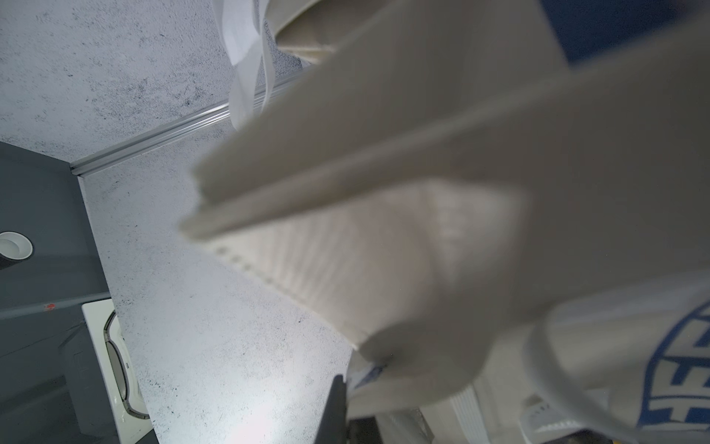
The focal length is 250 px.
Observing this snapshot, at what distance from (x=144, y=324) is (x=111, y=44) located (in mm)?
573

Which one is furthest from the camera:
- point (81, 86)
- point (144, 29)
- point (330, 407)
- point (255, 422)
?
point (255, 422)

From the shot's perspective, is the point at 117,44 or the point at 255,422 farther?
the point at 255,422

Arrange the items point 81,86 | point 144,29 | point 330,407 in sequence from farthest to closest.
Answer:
point 81,86
point 144,29
point 330,407

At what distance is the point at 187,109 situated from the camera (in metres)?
0.62

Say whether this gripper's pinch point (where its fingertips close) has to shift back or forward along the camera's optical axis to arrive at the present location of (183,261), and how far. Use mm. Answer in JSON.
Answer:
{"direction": "forward", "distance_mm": 553}

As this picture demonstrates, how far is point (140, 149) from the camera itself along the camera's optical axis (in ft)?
2.14

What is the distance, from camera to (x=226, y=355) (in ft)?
2.08

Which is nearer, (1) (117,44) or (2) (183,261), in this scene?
(1) (117,44)

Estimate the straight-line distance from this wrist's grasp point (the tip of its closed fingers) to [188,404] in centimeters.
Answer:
75.9

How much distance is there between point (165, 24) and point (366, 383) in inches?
24.85

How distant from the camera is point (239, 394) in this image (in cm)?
63.1

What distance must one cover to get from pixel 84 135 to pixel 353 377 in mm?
837

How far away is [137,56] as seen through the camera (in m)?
0.47

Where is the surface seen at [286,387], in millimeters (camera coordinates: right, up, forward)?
(-163, -359, 632)

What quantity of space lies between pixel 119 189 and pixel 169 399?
20.62 inches

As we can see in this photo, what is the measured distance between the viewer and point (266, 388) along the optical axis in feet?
2.07

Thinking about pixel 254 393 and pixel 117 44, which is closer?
pixel 117 44

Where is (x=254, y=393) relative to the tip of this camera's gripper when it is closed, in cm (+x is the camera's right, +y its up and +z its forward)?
(-24.4, -32.2, 53.6)

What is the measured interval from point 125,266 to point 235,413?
1.495ft

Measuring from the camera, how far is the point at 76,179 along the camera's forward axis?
2.144 ft

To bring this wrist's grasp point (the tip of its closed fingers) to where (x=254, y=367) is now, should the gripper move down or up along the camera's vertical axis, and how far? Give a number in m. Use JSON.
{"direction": "down", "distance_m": 0.262}

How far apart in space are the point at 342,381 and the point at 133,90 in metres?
0.72

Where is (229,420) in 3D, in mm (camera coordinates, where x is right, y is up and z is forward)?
(-306, -433, 628)

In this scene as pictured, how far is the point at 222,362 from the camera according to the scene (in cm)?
63.4

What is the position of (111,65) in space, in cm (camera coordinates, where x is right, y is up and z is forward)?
(-44.9, 30.0, 46.9)

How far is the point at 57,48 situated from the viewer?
1.367ft
